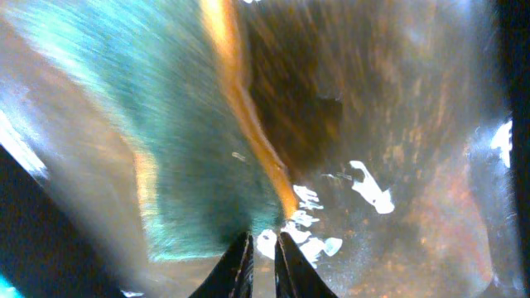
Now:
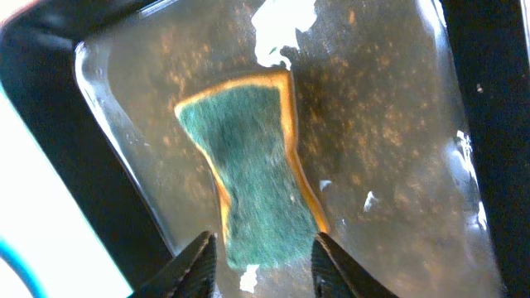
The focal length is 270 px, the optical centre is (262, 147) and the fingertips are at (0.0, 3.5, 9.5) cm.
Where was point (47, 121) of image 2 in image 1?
out of view
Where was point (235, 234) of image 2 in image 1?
[161, 214]
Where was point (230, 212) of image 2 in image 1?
[151, 183]
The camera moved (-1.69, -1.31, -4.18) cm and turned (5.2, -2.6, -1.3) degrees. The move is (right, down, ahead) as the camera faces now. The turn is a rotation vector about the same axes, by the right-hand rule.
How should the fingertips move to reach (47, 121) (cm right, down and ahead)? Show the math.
Same point in image 1: out of view, so can't triangulate
Depth by eye ≈ 12.4 cm
Right of the camera = (x - centre x) × depth / focal length = (47 - 262) × 12.4 / 270 = -9.9 cm
Down from the camera = (y - centre y) × depth / focal length = (121 - 147) × 12.4 / 270 = -1.2 cm
From the fingertips = (right, down, depth) - fingertips = (-9.9, -1.2, 12.4) - (0.0, 3.5, 9.5) = (-9.9, -4.7, 2.9) cm
Is that point where the fingertips would close? no
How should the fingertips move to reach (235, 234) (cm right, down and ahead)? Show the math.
Same point in image 1: (161, 214)
Lens distortion: small
Without the rotation = (161, 214) rotated by (-5.2, 2.6, 1.3) degrees = (170, 237)
Parallax in x = 170 - 235 = -65 px
Pixels from centre = 170 - 262 = -92 px
Depth = (focal length × move right - pixels from centre × move ahead) / parallax = (270 × (-1.69) - (-92) × (-4.18)) / (-65) = (-456.3 - 384.56) / (-65) = -840.86 / (-65) = 12.9 cm
Right of the camera = (x - centre x) × depth / focal length = (235 - 262) × 12.9 / 270 = -1.3 cm
Down from the camera = (y - centre y) × depth / focal length = (234 - 147) × 12.9 / 270 = 4.2 cm
From the fingertips = (right, down, depth) - fingertips = (-1.3, 4.2, 12.9) - (0.0, 3.5, 9.5) = (-1.3, 0.7, 3.4) cm
Is that point where the fingertips would close? no
